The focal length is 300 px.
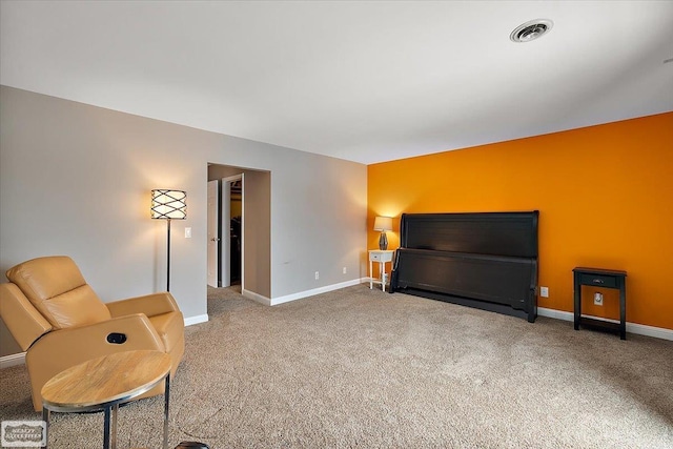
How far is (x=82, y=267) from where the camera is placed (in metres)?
2.81

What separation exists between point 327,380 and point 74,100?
331cm

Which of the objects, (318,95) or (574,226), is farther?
(574,226)

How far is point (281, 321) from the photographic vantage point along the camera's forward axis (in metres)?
3.57

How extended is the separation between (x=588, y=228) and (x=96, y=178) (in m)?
5.32

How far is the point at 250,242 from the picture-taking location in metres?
4.73

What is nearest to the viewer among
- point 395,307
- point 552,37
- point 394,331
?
point 552,37

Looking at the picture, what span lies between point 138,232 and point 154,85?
1517 millimetres

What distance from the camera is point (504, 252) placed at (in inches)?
160

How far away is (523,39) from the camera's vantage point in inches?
72.1

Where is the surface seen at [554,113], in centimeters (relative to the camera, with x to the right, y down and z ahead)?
(224, -114, 309)

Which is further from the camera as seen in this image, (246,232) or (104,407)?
(246,232)

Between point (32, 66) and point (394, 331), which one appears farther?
point (394, 331)

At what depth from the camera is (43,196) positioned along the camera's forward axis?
262 cm

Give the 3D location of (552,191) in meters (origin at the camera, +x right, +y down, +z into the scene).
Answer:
(2.72, -0.41, 3.80)

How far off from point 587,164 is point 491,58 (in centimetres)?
245

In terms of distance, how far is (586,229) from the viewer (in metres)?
3.56

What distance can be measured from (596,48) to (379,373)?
2659mm

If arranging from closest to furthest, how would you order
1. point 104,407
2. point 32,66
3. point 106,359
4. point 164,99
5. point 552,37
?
point 104,407 < point 106,359 < point 552,37 < point 32,66 < point 164,99

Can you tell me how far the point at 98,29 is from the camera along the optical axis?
1.75m

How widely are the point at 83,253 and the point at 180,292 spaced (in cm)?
99

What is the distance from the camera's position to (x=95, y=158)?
9.44ft

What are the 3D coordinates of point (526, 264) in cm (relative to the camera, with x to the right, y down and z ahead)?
(235, 50, 374)
